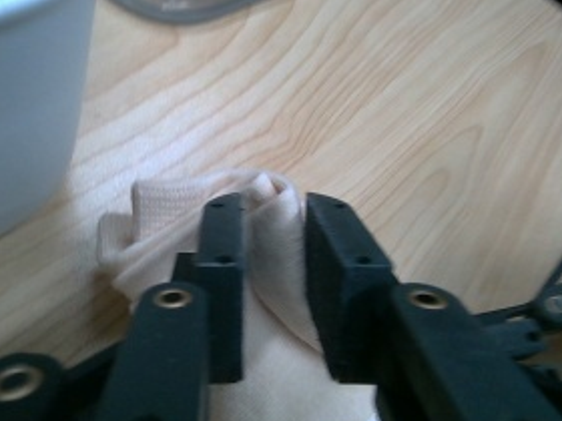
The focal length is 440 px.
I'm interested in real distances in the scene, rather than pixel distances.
(1) Next, the distance between point (x=23, y=155) and point (x=45, y=97).
Solution: 1.7cm
(2) From the camera, how far is point (x=45, y=97)?
A. 4.3cm B. 7.8cm C. 14.0cm
Solution: B.
(3) Find the real distance, not the image one, between point (x=298, y=213) and point (x=133, y=133).
A. 4.2cm B. 26.3cm C. 7.7cm D. 14.2cm
Solution: C.
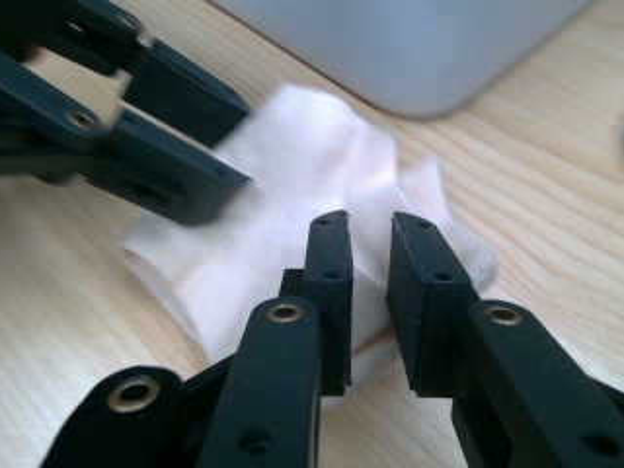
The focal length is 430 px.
(4) Next, the distance between point (x=564, y=24) and point (x=595, y=291).
A. 15.5cm B. 8.2cm C. 29.3cm D. 55.2cm
Solution: A.
(5) From the camera, how far is point (x=564, y=24)?
A. 32.6cm B. 21.3cm C. 13.9cm
Solution: B.
(6) Find the real distance, not the image one, between point (x=476, y=361) and point (x=238, y=28).
A. 74.3cm B. 21.2cm C. 39.7cm D. 11.4cm
Solution: B.
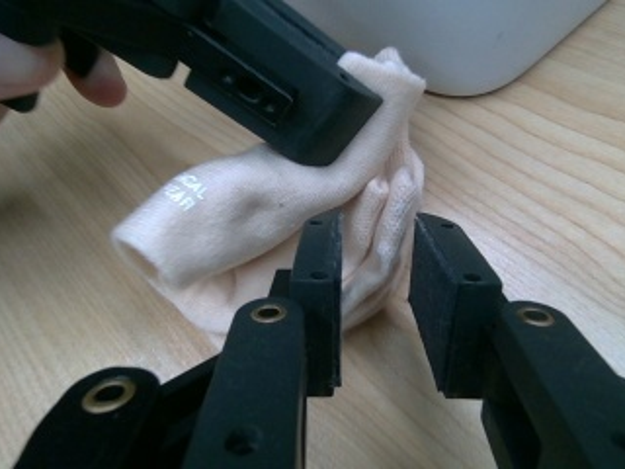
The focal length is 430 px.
(7) Next, the distance between point (x=559, y=415) and point (x=26, y=255).
A. 59.8cm B. 17.5cm C. 9.5cm D. 32.3cm
Solution: B.
(8) From the camera, how far is point (x=555, y=149)?
A. 25.2cm B. 13.9cm C. 7.7cm D. 45.7cm
Solution: B.
(9) Find the real distance, not the image one, between point (x=520, y=129) and point (x=555, y=149).
Solution: 1.4cm
